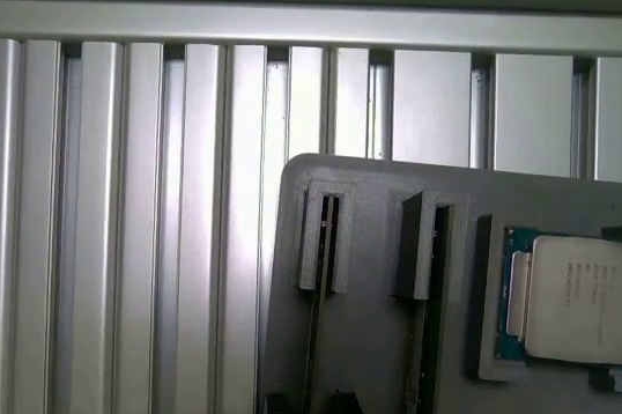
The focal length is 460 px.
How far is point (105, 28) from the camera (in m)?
0.177
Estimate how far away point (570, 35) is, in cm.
17.6
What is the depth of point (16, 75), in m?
0.177
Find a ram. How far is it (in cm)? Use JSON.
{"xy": [312, 335], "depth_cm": 16.1}
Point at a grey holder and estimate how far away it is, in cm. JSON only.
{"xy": [367, 335], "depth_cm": 16.6}
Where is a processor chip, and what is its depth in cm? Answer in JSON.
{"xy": [580, 296], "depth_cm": 15.2}
